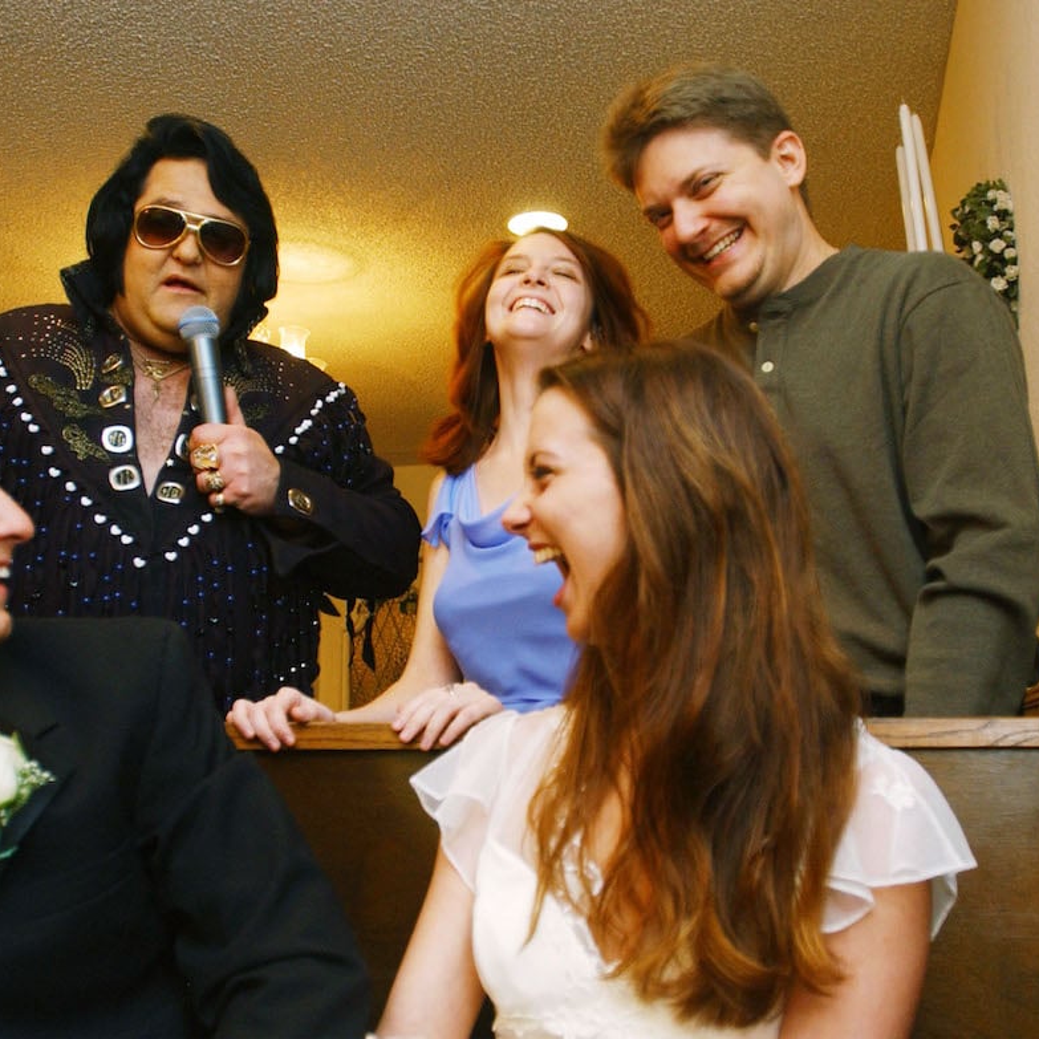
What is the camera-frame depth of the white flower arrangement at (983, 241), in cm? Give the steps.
Opposite edges: (1001, 178), (1018, 320)
Real size parallel to the image plane: about 29.6 cm
Size in the image = sqrt((1018 - 1001)^2 + (320 - 178)^2) = 143 px
Focal length: about 1280 px
Depth = focal length * real size / size in the image = 1280 * 29.6 / 143 = 265.0 cm
